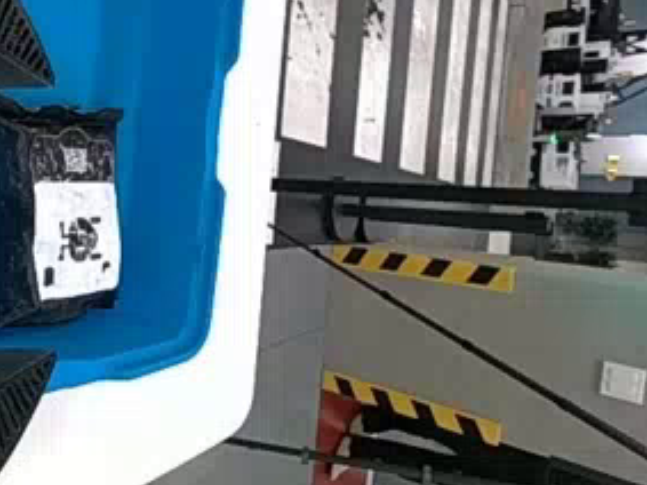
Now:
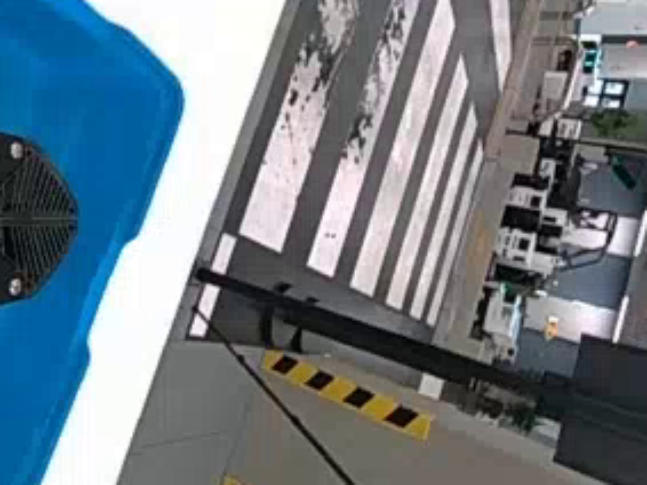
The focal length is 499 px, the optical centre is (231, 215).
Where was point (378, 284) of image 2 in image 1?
[426, 161]
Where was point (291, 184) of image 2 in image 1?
[320, 75]
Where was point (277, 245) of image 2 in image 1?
[321, 141]
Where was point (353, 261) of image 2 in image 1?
[397, 142]
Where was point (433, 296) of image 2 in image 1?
[483, 162]
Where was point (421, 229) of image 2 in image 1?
[459, 96]
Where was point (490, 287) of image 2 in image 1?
[539, 141]
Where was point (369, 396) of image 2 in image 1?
[446, 264]
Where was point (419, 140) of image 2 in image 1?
[439, 1]
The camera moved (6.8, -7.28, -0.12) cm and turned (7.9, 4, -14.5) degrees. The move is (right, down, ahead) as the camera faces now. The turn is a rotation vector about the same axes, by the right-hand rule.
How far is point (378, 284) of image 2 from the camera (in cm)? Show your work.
Match in image 1: (426, 161)
Lens distortion: small
Corrected for the turn = (426, 161) rotated by (-7.9, -4, 14.5) degrees = (386, 275)
Disparity in y = 275 - 284 = -9 px, too small to triangulate
Estimated depth ≈ 375.8 cm
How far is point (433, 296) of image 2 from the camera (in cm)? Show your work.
Match in image 1: (483, 162)
Lens distortion: small
Corrected for the turn = (483, 162) rotated by (-7.9, -4, 14.5) degrees = (438, 289)
Disparity in y = 289 - 296 = -7 px, too small to triangulate
Estimated depth ≈ 553.0 cm
